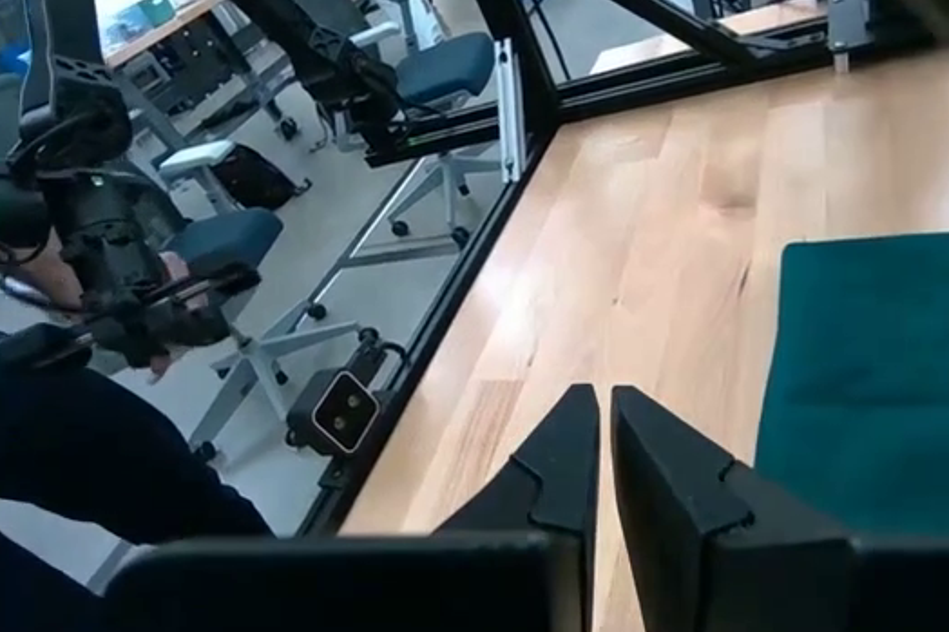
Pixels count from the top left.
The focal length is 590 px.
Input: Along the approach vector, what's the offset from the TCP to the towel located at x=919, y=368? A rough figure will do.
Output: 17 cm ahead.
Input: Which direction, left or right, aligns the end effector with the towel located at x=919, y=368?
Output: Confirmed: right.
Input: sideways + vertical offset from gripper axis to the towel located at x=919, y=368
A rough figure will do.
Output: It's 17 cm to the right and 7 cm down in the gripper's frame.
